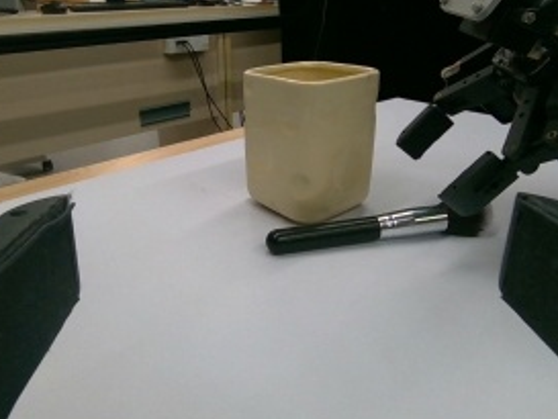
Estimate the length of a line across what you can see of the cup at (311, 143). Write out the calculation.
Actual size ≈ 9.6 cm
Edges: (246, 143), (373, 143)
Apparent size = 373 − 246 = 127 px
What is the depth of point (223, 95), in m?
1.776
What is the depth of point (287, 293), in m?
0.263
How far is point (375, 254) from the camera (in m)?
0.299
